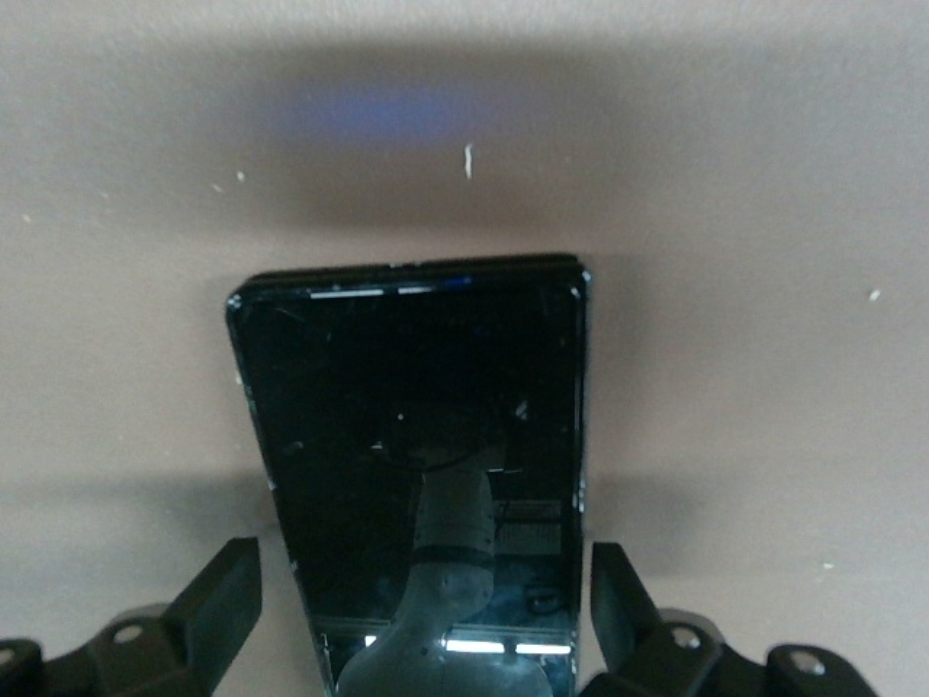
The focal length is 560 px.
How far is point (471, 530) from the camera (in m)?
0.13
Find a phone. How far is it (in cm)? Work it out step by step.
Pixel: (414, 391)
Endpoints: (269, 475), (581, 475)
Size in pixels = 581 − 269 = 312 px
Physical size ≈ 7.0 cm
Depth = focal length × physical size / size in pixels = 560 × 7.0 / 312 = 12.6 cm
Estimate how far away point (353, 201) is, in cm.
10.9
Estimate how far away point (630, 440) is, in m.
0.14
